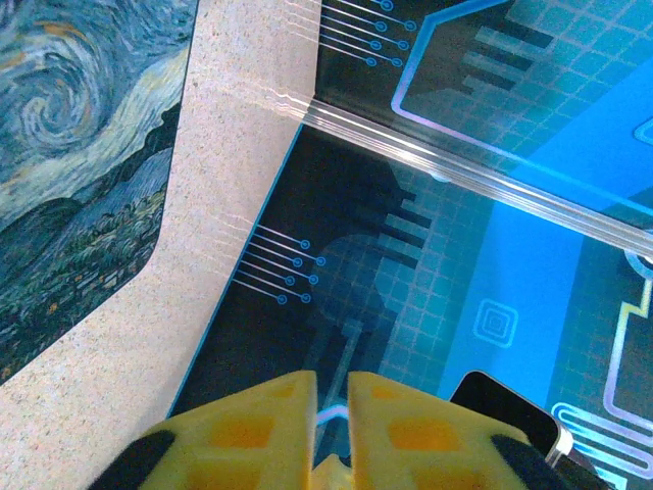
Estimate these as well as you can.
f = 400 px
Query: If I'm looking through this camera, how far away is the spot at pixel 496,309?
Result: 29.6 in, roughly.
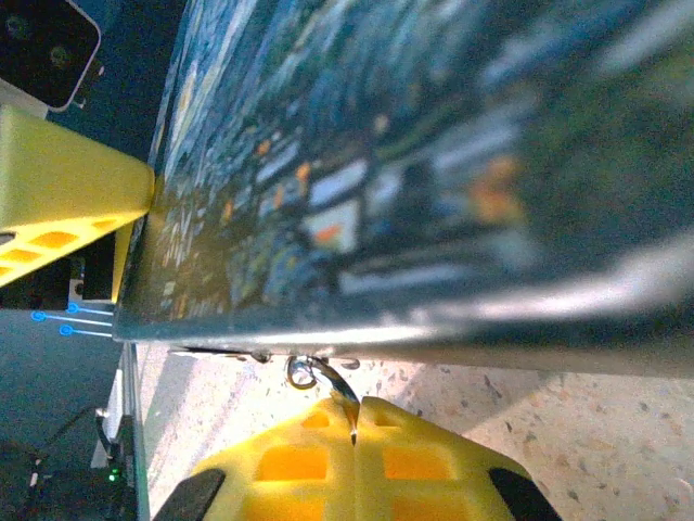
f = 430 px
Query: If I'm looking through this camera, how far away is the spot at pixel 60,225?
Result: 4.5 in, roughly.
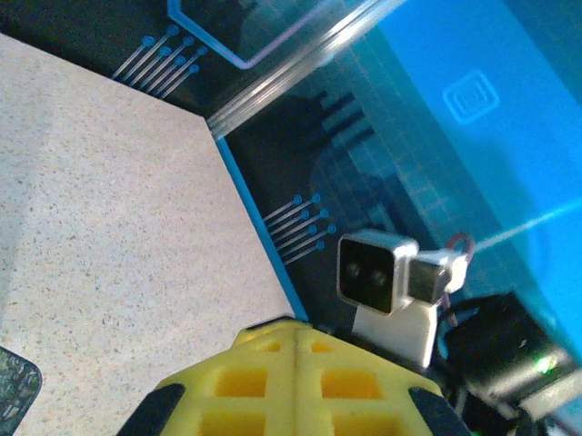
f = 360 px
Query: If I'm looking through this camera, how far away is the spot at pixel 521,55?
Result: 24.1 in, roughly.
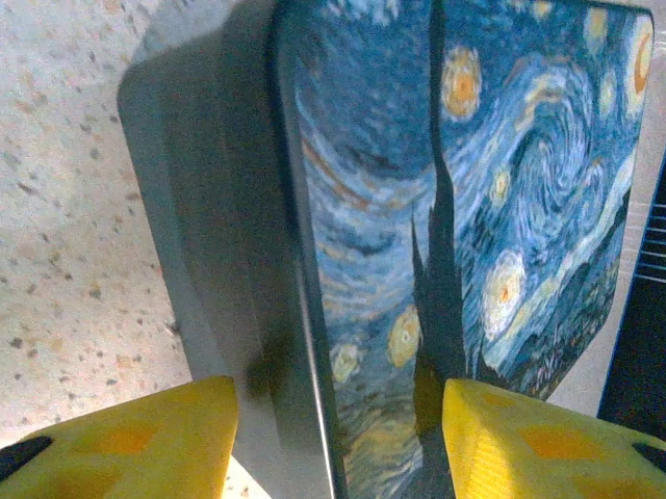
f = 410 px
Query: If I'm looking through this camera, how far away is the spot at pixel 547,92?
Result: 3.9 in, roughly.
